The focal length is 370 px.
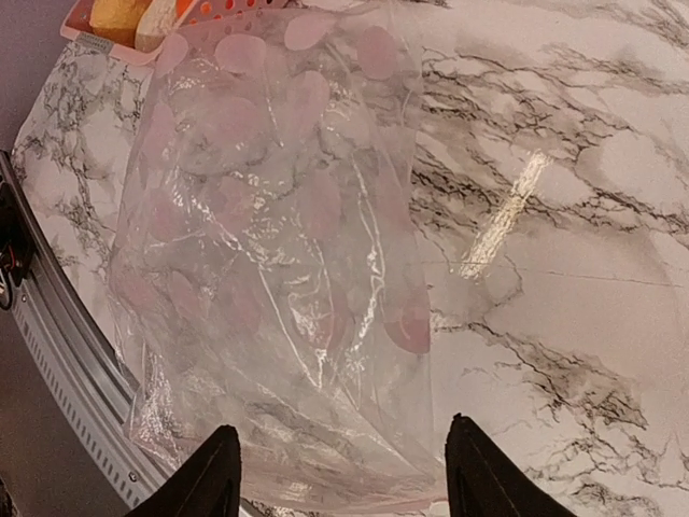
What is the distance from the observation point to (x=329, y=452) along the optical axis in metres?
0.210

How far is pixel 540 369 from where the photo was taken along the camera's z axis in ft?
0.590

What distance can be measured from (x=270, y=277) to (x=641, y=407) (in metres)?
0.244

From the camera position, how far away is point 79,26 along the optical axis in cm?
26.2

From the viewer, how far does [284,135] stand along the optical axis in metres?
0.234

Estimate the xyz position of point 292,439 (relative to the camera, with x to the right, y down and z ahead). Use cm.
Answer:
(-2.8, 11.8, 21.8)

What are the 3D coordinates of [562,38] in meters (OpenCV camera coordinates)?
(0.154, -0.147, 0.189)

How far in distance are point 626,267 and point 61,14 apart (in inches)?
30.81

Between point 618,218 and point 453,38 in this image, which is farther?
point 453,38

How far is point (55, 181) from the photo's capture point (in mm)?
361

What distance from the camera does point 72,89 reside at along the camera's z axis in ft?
1.247

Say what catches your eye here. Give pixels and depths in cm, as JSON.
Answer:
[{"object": "zip-top bag", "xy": [279, 248], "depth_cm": 22.7}, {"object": "marble table", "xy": [560, 269], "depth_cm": 18.2}]

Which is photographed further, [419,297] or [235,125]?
[235,125]

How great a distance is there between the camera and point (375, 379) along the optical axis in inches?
8.13

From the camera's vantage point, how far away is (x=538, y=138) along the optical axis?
19.2cm

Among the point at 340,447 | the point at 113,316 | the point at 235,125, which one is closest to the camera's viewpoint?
the point at 340,447

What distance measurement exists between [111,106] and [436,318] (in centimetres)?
38.5

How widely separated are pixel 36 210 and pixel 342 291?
434mm
